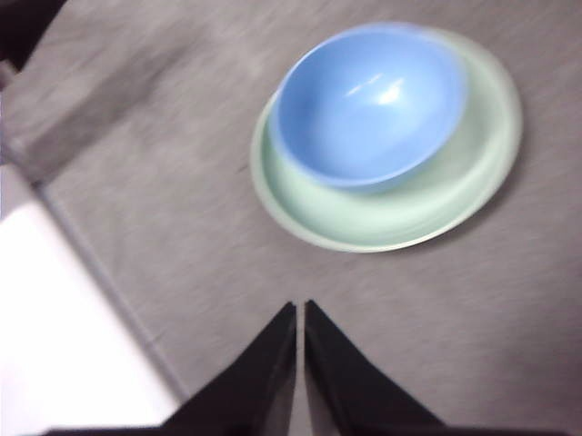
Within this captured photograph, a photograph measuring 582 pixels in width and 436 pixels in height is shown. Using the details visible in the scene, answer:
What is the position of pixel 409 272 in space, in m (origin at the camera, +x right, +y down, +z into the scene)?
(0.081, 0.041, 0.298)

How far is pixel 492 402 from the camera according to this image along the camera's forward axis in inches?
9.98

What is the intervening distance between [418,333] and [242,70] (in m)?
0.304

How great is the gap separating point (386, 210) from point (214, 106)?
208mm

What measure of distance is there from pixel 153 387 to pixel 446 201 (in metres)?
0.260

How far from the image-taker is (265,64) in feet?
1.367

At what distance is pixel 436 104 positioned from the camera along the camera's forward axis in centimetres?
31.3

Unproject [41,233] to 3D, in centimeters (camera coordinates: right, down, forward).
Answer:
(-24.9, 1.7, 40.0)

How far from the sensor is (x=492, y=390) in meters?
0.256

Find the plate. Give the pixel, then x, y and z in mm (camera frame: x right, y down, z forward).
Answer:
[418, 204], at (91, -9, 310)

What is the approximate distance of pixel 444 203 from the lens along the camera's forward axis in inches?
12.03

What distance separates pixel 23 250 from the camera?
1.307ft

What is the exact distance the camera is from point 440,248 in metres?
0.299

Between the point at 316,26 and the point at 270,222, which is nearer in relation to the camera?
the point at 270,222

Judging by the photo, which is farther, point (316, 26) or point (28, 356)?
point (316, 26)

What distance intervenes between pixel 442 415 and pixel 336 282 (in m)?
0.110

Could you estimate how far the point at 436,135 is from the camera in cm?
29.9

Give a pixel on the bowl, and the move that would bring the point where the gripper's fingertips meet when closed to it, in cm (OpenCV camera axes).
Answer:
(368, 104), offset (5.9, -12.6, 22.8)

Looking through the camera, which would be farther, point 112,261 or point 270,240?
point 112,261
